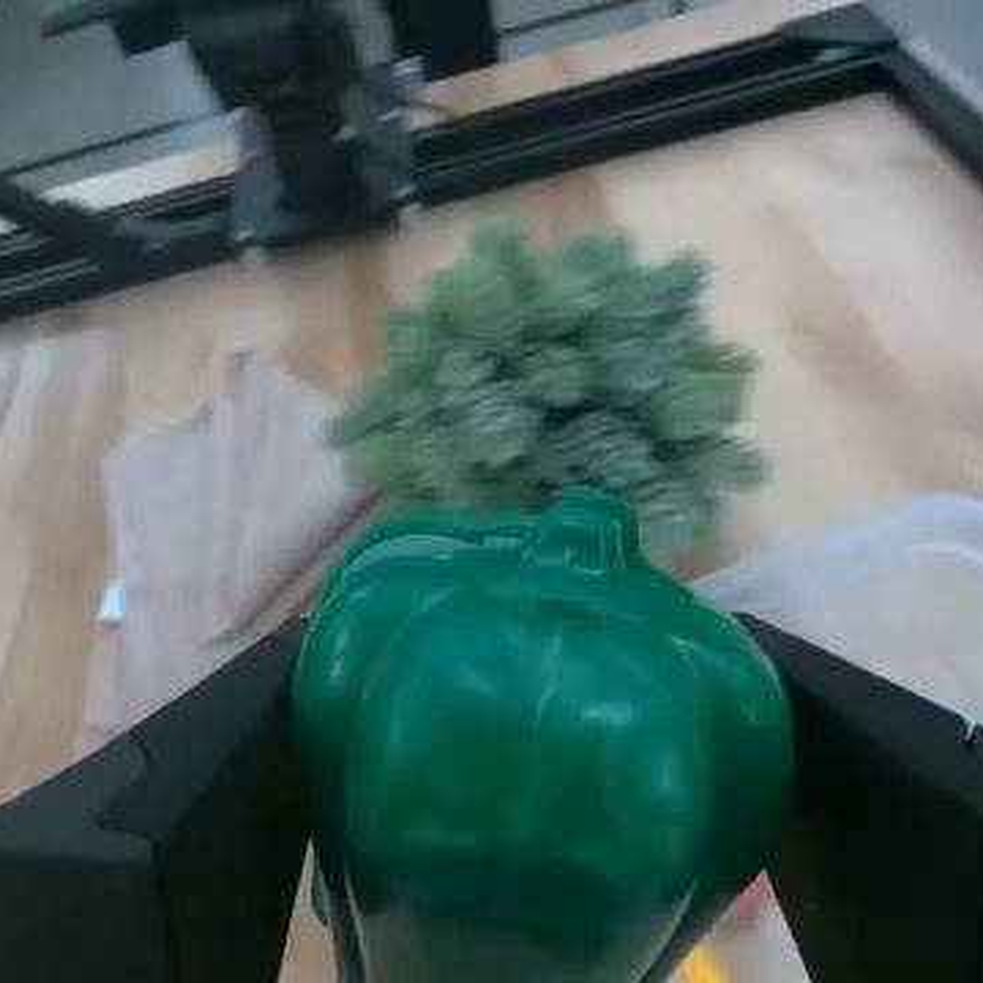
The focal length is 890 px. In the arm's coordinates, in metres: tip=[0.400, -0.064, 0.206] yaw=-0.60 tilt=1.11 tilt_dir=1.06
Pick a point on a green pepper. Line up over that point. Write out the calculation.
Green pepper: at (533, 716)
Going straight down, the gripper lands at: (520, 647)
Offset right in the picture: about 0.003 m
Offset up in the picture: about -0.026 m
Picture right, in the arm's axes = (cos(yaw), sin(yaw)) = (cos(-0.60), sin(-0.60)) = (0.825, -0.565)
Picture up, in the arm's axes = (-sin(yaw), cos(yaw)) = (0.565, 0.825)
Move = offset right * picture right + offset up * picture up = 0.003 * (0.825, -0.565) + (-0.026) * (0.565, 0.825) = (-0.012, -0.023) m
Goal = tip + move = (0.400, -0.064) + (-0.012, -0.023) = (0.388, -0.087) m
Length of the move = sqrt((-0.012)^2 + (-0.023)^2) = 0.026 m
Already lined up (within 0.02 m)? 0.026 >= 0.02, so no
